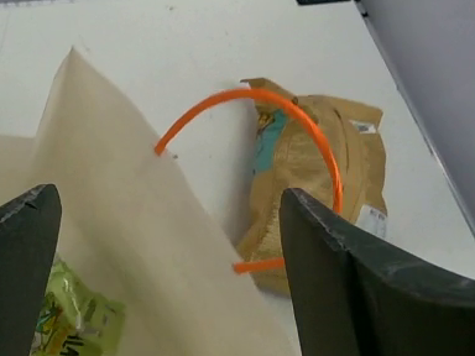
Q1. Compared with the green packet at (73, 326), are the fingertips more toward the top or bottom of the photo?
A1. top

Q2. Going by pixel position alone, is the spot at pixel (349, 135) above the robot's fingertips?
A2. yes

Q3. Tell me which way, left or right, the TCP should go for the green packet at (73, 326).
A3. left

